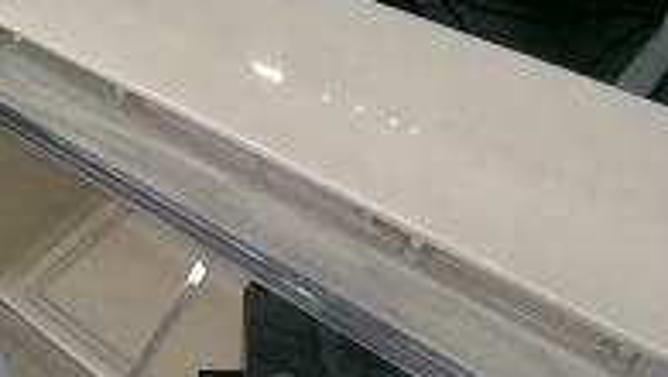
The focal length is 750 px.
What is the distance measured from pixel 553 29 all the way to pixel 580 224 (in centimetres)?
174.5

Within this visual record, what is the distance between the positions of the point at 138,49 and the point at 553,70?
0.104 metres

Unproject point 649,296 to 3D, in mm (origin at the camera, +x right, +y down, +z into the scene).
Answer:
(57, 20, 145)

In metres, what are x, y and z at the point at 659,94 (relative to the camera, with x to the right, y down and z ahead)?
(0.654, -0.185, 1.656)

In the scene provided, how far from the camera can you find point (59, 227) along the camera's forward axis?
30.6cm

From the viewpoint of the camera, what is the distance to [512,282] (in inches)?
5.82

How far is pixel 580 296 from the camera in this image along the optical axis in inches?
5.72

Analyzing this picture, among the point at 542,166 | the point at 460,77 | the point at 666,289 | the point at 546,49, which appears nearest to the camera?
the point at 666,289

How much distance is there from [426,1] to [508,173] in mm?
1788

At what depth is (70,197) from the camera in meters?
0.305

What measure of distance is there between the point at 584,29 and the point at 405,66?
1.725 meters

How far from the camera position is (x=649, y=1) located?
6.061ft

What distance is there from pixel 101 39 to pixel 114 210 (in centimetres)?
12.7

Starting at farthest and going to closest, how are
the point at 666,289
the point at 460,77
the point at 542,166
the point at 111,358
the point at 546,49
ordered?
the point at 546,49 > the point at 111,358 > the point at 460,77 > the point at 542,166 > the point at 666,289

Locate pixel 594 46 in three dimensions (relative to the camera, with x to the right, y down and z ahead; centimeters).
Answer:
(55.8, -30.4, 176.5)

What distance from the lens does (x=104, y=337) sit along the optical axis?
0.277 metres

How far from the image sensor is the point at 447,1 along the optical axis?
1888mm

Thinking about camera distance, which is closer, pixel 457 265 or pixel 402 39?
pixel 457 265

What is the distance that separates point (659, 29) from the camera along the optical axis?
177.0 cm

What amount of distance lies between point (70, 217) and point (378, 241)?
0.622 ft

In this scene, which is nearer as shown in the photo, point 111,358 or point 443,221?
point 443,221

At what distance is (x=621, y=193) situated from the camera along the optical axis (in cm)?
16.3

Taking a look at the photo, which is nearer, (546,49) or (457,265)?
(457,265)
